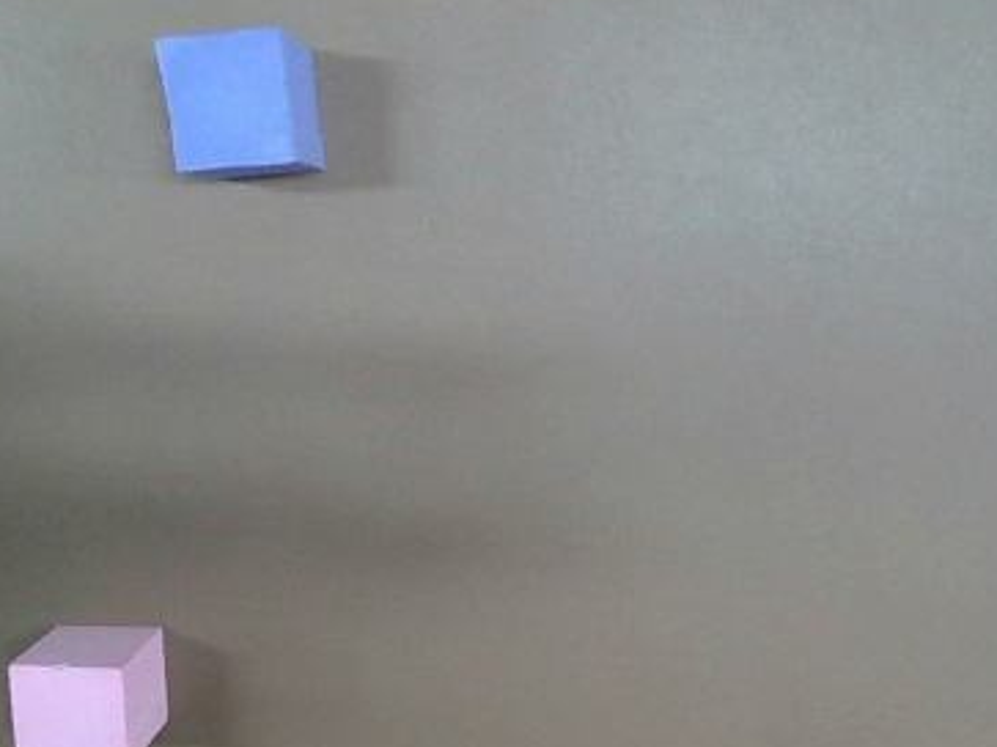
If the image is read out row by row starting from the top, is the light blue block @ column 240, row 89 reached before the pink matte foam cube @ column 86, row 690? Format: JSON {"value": "yes"}
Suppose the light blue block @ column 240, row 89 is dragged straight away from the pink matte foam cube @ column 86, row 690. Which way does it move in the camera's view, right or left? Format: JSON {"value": "right"}
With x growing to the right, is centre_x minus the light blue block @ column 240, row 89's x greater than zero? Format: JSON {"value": "yes"}
